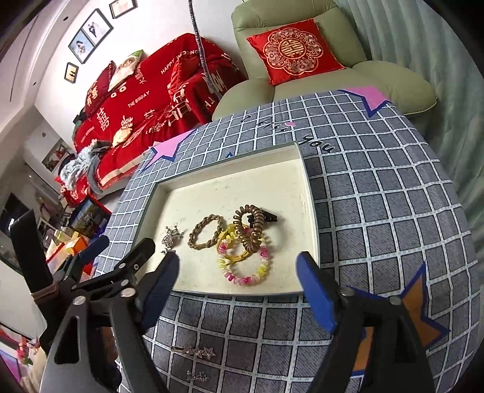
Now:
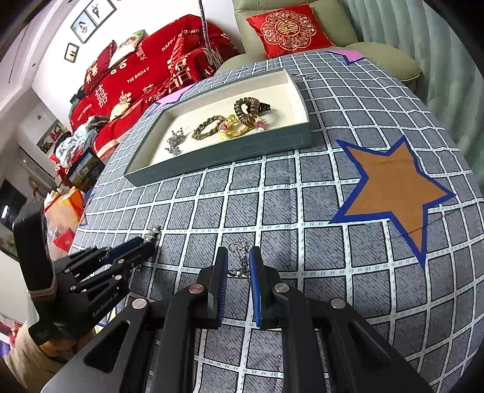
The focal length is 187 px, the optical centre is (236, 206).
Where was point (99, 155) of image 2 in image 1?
[103, 183]
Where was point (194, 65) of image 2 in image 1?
[193, 96]
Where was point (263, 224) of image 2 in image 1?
[259, 372]
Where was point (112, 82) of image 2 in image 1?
[113, 106]
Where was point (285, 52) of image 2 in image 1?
[290, 78]
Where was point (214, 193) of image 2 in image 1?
[214, 333]
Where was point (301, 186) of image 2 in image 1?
[298, 344]
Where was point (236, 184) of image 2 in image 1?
[236, 329]
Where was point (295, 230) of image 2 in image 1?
[285, 381]
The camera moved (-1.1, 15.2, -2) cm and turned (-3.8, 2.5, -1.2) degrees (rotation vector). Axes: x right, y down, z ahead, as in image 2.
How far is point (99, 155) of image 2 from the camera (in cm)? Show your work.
Match in image 1: (103, 183)
Lens distortion: too large to triangulate
Depth ~ 139.9 cm
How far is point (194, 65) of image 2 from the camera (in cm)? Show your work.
Match in image 1: (193, 96)
Lens distortion: too large to triangulate
Depth ~ 76.3 cm
